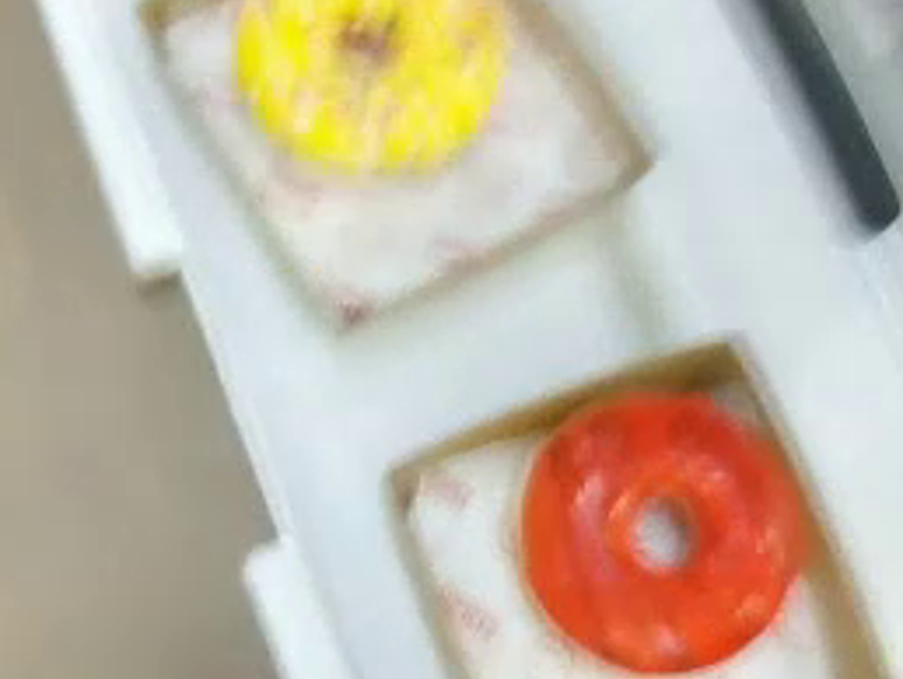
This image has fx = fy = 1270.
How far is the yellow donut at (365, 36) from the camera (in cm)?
44.4
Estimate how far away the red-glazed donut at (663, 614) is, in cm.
40.5
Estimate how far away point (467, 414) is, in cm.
42.2
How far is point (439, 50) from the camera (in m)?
0.428
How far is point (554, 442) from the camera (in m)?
0.398
